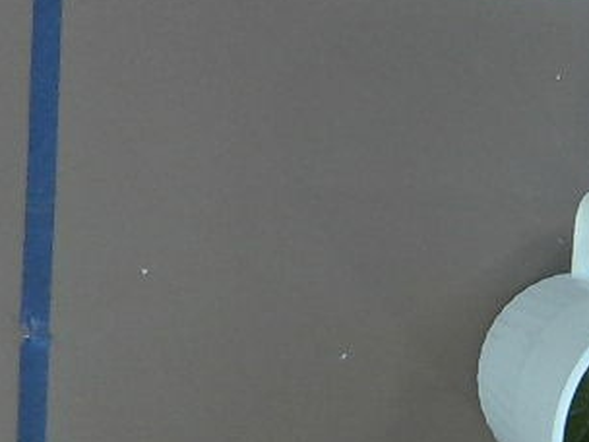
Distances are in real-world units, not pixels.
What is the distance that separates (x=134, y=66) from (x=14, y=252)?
78 mm

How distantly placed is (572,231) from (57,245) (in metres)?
0.188

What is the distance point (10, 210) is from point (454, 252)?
0.521 ft

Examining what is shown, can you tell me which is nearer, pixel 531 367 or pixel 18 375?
pixel 531 367

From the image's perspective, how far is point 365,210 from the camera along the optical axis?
1.076 ft

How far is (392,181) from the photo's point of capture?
328mm

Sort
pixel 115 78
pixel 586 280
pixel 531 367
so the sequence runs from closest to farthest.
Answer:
pixel 531 367 → pixel 586 280 → pixel 115 78

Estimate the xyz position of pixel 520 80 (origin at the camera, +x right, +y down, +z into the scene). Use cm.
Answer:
(8.3, -5.2, 32.9)

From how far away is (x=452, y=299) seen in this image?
33.0 centimetres

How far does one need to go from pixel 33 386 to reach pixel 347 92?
15.3cm

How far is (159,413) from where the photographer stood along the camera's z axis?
326 mm

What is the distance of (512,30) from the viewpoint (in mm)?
329

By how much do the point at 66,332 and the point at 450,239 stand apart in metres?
0.142

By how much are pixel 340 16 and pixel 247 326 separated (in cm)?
11.7

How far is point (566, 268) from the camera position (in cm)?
33.1

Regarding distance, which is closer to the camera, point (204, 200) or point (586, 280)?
point (586, 280)

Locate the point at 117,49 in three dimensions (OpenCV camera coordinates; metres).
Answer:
(-0.062, -0.060, 0.323)

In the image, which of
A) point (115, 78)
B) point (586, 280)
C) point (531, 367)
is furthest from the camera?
point (115, 78)

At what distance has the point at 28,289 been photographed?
324mm

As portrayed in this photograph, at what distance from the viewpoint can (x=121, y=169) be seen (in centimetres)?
32.4

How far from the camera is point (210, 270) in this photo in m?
0.326

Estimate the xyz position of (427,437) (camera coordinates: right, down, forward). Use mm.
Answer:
(49, 80, 331)

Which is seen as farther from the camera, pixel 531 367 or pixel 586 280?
pixel 586 280
